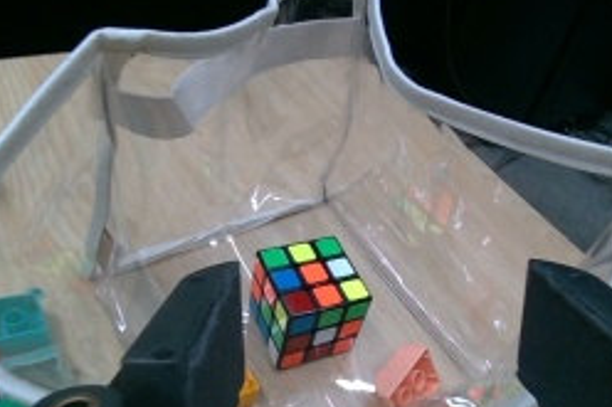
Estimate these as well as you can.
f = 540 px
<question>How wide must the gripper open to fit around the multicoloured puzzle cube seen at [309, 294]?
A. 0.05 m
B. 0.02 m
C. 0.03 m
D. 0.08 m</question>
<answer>D</answer>
